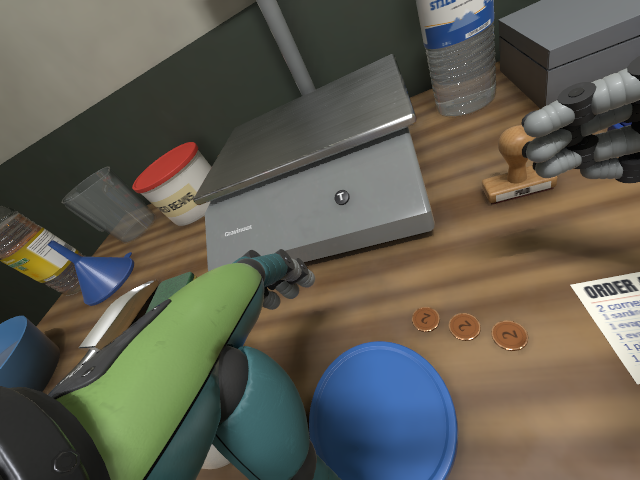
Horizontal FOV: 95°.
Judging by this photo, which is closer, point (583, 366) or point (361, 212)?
point (583, 366)

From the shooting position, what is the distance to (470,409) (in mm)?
213

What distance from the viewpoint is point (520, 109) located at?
40.8cm

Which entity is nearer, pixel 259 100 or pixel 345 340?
pixel 345 340

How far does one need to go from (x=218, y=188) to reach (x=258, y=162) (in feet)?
0.22

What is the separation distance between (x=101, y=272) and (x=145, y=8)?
1.575 ft

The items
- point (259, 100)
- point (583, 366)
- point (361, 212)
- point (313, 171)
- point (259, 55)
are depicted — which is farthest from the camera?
point (259, 100)

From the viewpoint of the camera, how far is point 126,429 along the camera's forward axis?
0.06 m

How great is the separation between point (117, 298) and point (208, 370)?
586 mm

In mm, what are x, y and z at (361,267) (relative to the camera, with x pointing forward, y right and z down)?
(344, 49, 32)

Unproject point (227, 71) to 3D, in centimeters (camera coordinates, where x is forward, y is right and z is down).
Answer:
(56.9, -17.9, -32.6)

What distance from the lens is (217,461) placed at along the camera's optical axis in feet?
0.82

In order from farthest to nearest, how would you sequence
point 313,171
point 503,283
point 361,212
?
point 313,171
point 361,212
point 503,283

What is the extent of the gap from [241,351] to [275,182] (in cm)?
31.7

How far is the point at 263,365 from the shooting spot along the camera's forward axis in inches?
3.73

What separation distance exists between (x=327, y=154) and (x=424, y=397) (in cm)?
26.9

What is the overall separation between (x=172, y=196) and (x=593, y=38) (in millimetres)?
654

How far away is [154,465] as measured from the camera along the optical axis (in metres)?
0.06

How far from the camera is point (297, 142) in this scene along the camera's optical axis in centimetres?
39.8

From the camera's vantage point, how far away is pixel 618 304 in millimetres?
216

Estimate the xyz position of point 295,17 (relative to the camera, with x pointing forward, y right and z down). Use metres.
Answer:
(0.500, -0.042, -0.378)

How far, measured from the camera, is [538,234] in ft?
0.91

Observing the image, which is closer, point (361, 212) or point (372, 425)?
point (372, 425)
